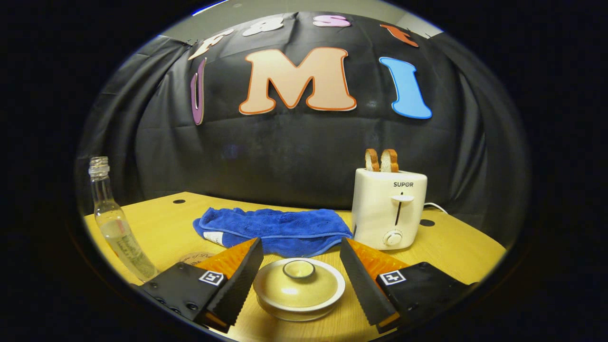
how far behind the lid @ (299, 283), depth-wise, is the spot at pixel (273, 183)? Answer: 414 mm
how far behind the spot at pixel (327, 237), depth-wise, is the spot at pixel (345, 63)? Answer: 100 mm
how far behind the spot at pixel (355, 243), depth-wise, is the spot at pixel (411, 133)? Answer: 251 mm
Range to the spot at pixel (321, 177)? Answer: 479 mm
